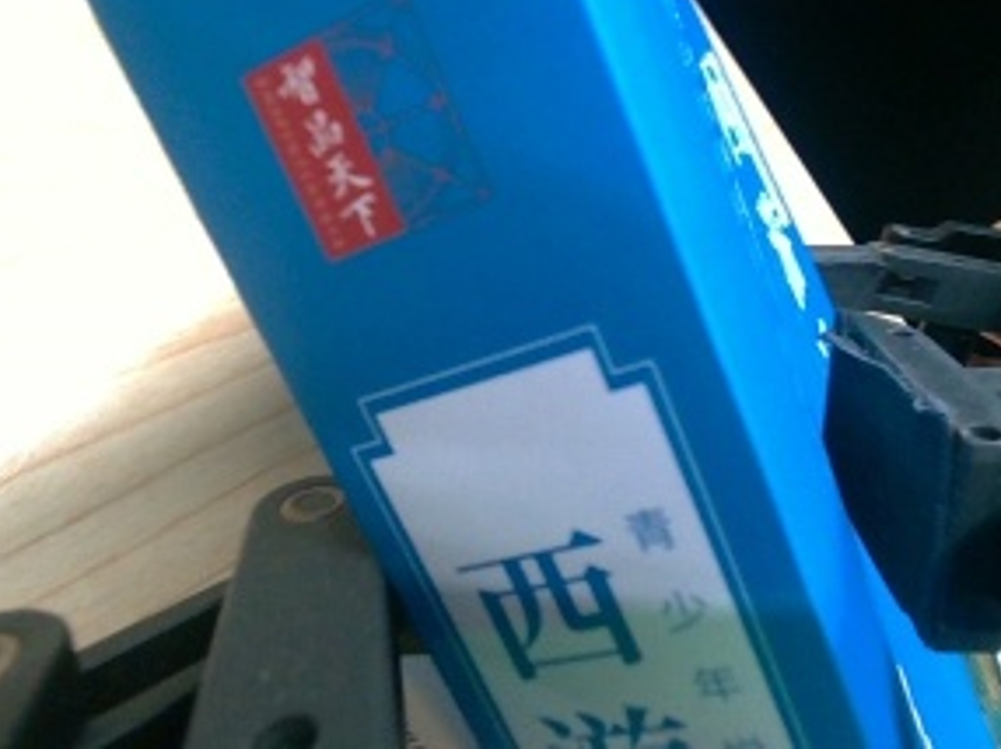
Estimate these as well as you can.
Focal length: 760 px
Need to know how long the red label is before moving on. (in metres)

0.014 m

